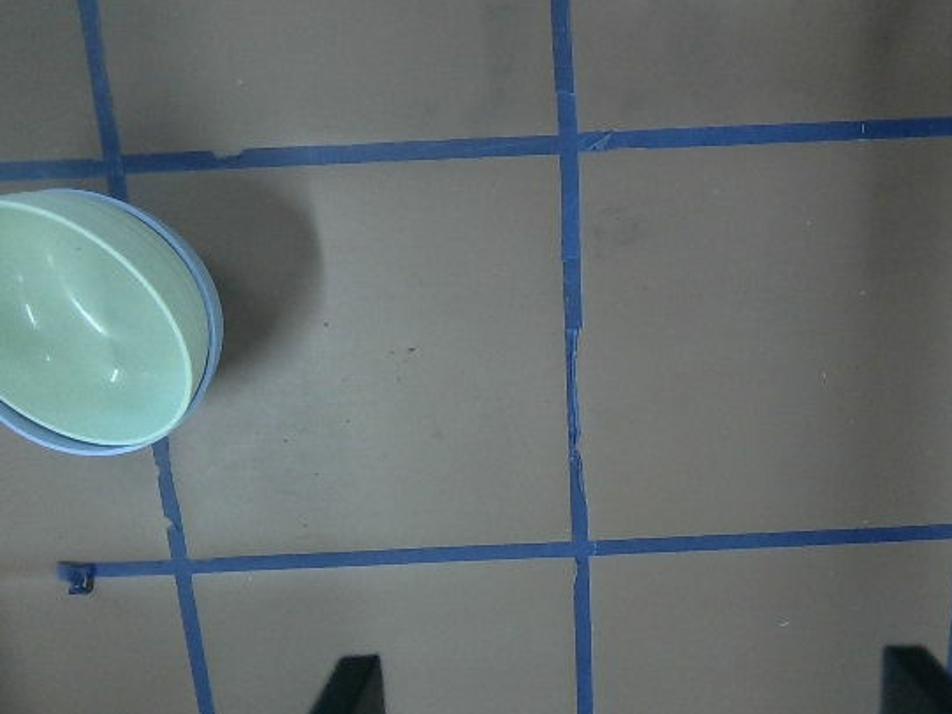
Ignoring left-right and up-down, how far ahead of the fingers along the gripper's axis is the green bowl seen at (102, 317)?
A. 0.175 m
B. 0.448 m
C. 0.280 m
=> C.
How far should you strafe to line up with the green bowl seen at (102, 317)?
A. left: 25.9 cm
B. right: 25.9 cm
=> A.
